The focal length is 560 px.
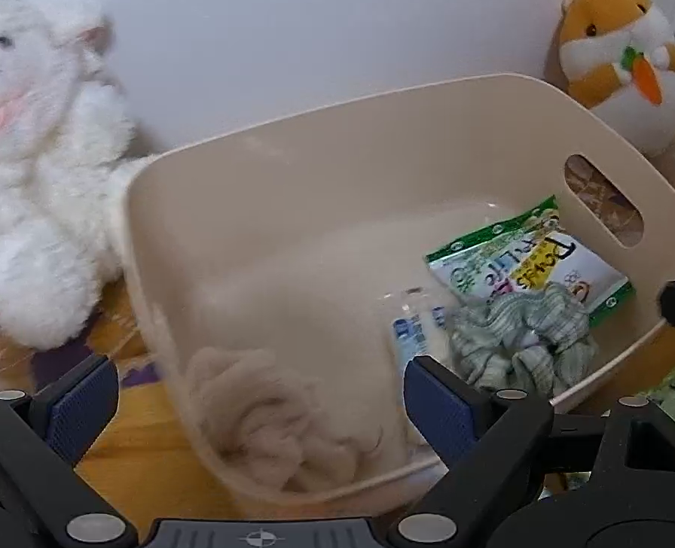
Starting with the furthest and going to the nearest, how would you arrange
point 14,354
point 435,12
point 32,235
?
point 435,12
point 14,354
point 32,235

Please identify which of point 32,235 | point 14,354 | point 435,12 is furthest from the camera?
point 435,12

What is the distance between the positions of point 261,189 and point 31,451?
0.27 meters

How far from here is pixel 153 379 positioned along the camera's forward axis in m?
0.34

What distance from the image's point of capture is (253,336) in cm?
35.5

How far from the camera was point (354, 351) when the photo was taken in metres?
0.35

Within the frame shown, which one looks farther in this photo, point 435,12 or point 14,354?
point 435,12

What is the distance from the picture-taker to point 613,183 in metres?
0.34

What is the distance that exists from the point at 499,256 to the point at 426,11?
206 mm

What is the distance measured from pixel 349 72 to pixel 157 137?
16.4 centimetres

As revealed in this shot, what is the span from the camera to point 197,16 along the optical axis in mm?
359

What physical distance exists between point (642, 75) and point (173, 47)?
389 millimetres

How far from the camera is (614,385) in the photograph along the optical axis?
0.34 meters

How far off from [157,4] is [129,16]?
2.1 cm

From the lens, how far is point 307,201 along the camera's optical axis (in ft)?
1.16

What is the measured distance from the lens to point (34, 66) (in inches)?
10.82

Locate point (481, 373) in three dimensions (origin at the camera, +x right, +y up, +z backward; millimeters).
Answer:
(84, -58, -317)

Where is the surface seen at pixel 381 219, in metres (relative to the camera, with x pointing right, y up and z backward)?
(0.031, 0.038, -0.395)

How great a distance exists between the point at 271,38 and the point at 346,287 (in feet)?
0.63

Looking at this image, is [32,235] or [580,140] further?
[580,140]

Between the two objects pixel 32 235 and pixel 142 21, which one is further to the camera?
pixel 142 21

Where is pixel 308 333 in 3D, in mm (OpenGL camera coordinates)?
(-18, -38, -358)

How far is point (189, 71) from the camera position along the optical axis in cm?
38.8
